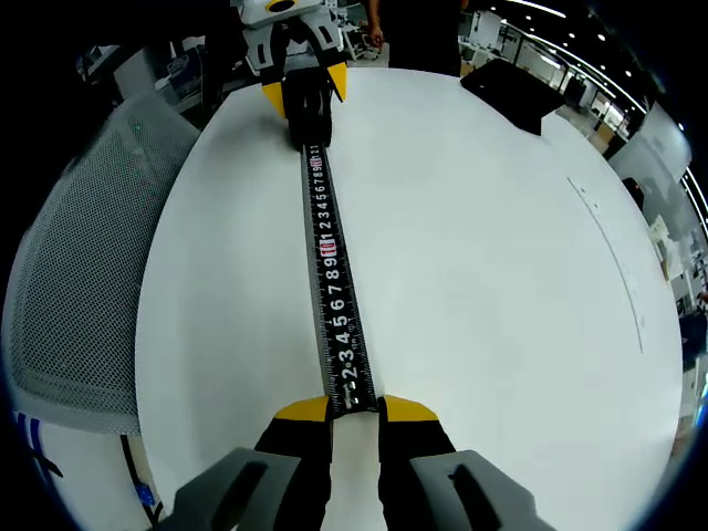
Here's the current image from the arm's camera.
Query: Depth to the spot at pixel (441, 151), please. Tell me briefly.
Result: The spot at pixel (441, 151) lies at roughly 0.217 m from the camera.
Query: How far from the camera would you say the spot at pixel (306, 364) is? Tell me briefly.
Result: The estimated depth of the spot at pixel (306, 364) from the camera is 0.135 m.
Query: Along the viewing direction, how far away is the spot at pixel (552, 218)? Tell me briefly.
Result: Looking through the camera, the spot at pixel (552, 218) is about 0.188 m away.
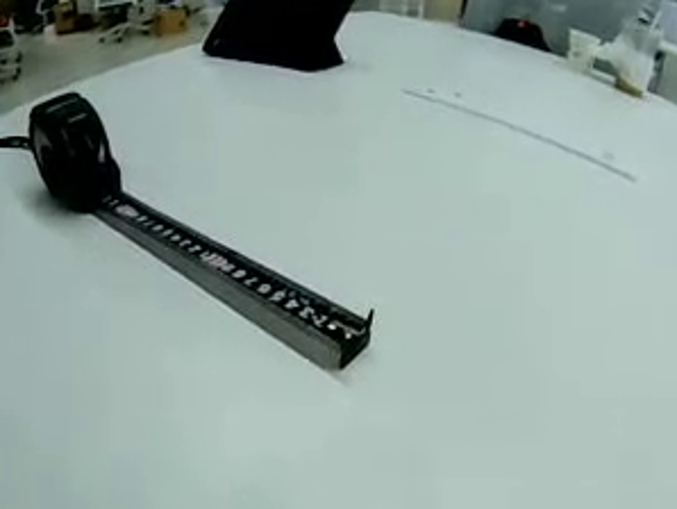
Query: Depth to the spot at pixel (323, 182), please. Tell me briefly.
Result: The spot at pixel (323, 182) lies at roughly 0.362 m from the camera.
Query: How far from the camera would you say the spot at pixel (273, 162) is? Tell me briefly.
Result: The estimated depth of the spot at pixel (273, 162) from the camera is 0.385 m.
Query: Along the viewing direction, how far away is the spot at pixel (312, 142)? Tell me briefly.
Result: Looking through the camera, the spot at pixel (312, 142) is about 0.417 m away.
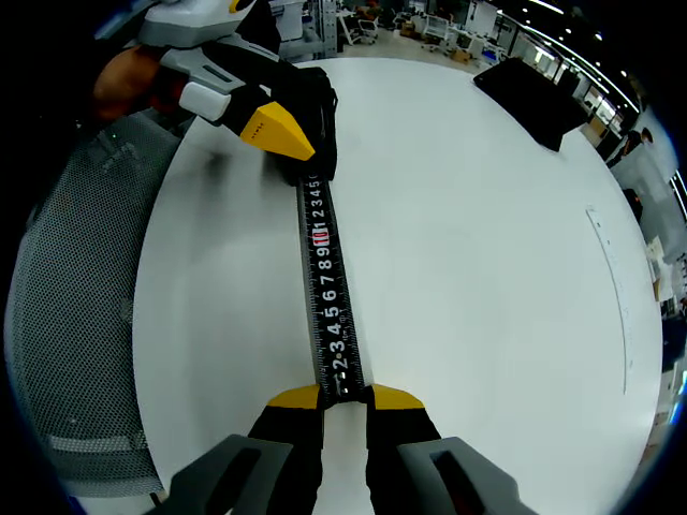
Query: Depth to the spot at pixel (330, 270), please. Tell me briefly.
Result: The spot at pixel (330, 270) lies at roughly 0.132 m from the camera.
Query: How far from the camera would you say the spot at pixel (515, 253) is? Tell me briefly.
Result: The estimated depth of the spot at pixel (515, 253) from the camera is 0.157 m.
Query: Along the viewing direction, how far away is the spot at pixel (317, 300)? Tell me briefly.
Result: Looking through the camera, the spot at pixel (317, 300) is about 0.127 m away.
